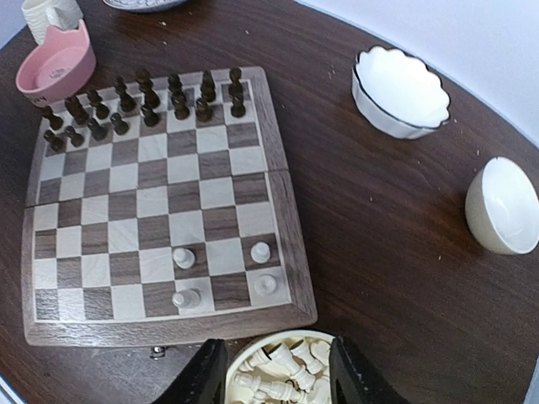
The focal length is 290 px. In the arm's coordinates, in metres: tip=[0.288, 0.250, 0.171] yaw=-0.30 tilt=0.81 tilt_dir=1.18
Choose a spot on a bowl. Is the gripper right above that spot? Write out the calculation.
Bowl: at (502, 204)
Going straight down, the gripper lands at: (262, 329)
Error right in the picture ≈ 0.311 m
Error up in the picture ≈ 0.115 m
Picture right, in the arm's axes = (cos(yaw), sin(yaw)) = (cos(-0.30), sin(-0.30)) = (0.955, -0.296)
Picture up, in the arm's axes = (-sin(yaw), cos(yaw)) = (0.296, 0.955)
Move = error right × picture right + error up × picture up = 0.311 × (0.955, -0.296) + 0.115 × (0.296, 0.955) = (0.331, 0.018) m
Target = tip + move = (0.288, 0.250) + (0.331, 0.018) = (0.619, 0.268) m
Distance to move = √(0.331² + 0.018²) = 0.331 m
Lined up (within 0.02 m)? 0.331 ≥ 0.02, so no
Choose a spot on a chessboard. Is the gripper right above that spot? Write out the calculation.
Chessboard: at (116, 201)
Going straight down, the gripper lands at: (262, 329)
Error right in the picture ≈ -0.139 m
Error up in the picture ≈ 0.108 m
Picture right, in the arm's axes = (cos(yaw), sin(yaw)) = (cos(-0.30), sin(-0.30)) = (0.955, -0.296)
Picture up, in the arm's axes = (-sin(yaw), cos(yaw)) = (0.296, 0.955)
Move = error right × picture right + error up × picture up = -0.139 × (0.955, -0.296) + 0.108 × (0.296, 0.955) = (-0.101, 0.144) m
Target = tip + move = (0.288, 0.250) + (-0.101, 0.144) = (0.187, 0.394) m
Distance to move = √((-0.101)² + 0.144²) = 0.176 m
Lined up (within 0.02 m)? 0.176 ≥ 0.02, so no
